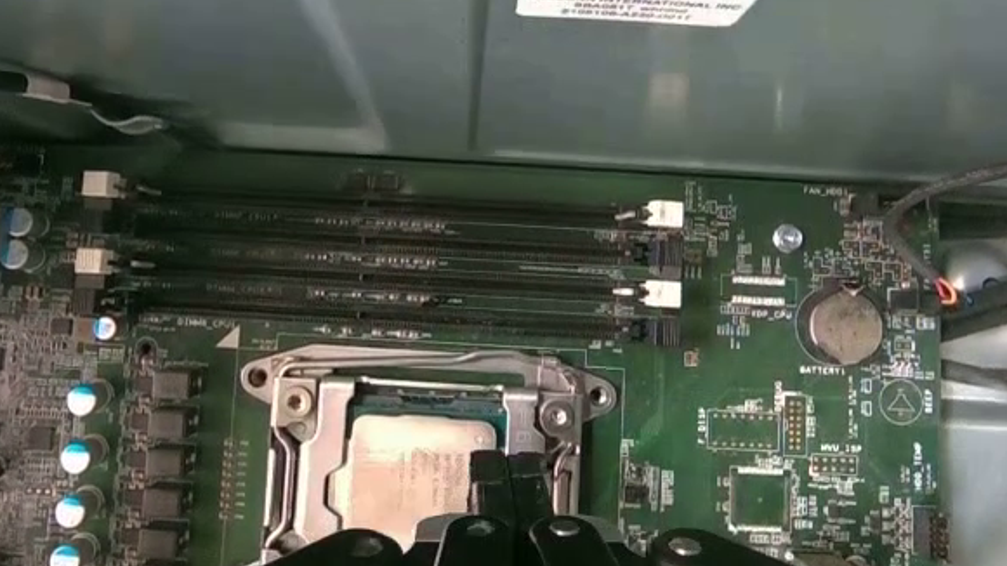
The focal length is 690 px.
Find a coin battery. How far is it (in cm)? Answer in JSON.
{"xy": [844, 323], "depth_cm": 18.6}
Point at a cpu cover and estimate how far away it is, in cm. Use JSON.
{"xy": [521, 414], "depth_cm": 18.2}
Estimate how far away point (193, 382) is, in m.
0.187
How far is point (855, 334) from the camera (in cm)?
18.6
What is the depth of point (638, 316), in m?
0.184
